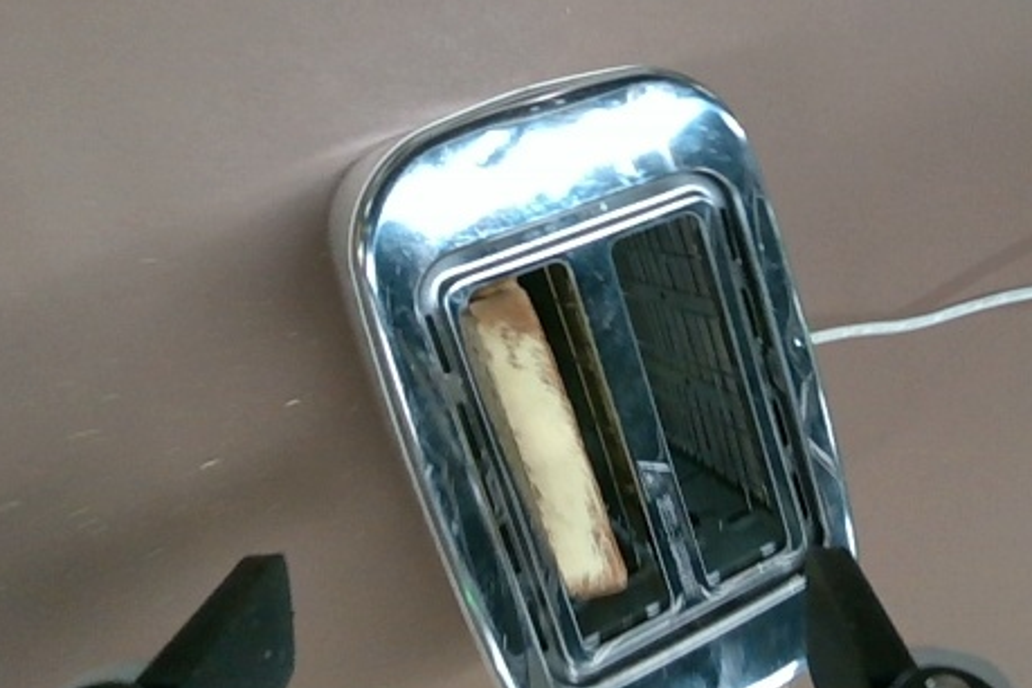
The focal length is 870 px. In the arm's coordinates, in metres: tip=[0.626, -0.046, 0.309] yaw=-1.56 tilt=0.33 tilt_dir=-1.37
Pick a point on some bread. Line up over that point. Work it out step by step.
Bread: at (516, 367)
Going straight down, the gripper lands at: (446, 407)
Gap right in the image ≈ 0.026 m
Gap up in the image ≈ 0.010 m
Image right, in the arm's axes = (cos(yaw), sin(yaw)) = (cos(-1.56), sin(-1.56)) = (0.011, -1.000)
Image up, in the arm's axes = (-sin(yaw), cos(yaw)) = (1.000, 0.011)
Move = gap right × image right + gap up × image up = 0.026 × (0.011, -1.000) + 0.010 × (1.000, 0.011) = (0.010, -0.026) m
Target = tip + move = (0.626, -0.046) + (0.010, -0.026) = (0.636, -0.072) m
Distance to move = √(0.010² + (-0.026)²) = 0.028 m
Lined up before the move (within 0.02 m)? 0.028 ≥ 0.02, so no
